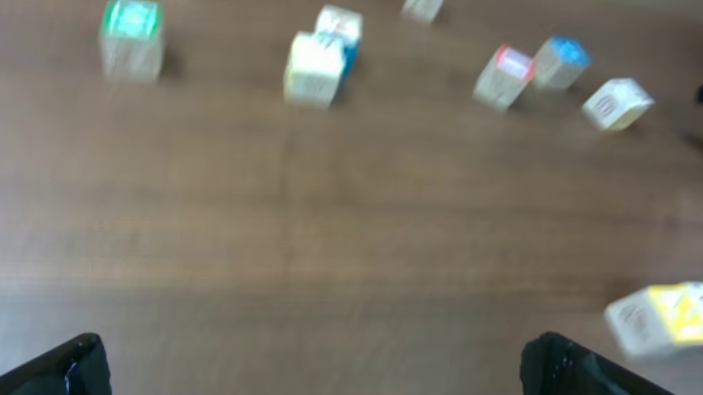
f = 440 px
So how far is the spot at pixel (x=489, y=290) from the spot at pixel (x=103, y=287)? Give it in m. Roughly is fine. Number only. 0.20
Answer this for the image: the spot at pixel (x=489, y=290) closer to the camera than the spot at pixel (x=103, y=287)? no
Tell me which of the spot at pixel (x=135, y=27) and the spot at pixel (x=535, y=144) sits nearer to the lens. spot at pixel (x=135, y=27)
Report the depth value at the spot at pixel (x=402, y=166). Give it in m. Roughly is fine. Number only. 0.28
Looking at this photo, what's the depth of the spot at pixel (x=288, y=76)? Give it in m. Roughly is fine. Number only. 0.28
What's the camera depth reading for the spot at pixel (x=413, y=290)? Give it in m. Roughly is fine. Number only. 0.23
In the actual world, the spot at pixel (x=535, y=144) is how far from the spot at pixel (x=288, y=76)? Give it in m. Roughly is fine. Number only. 0.19
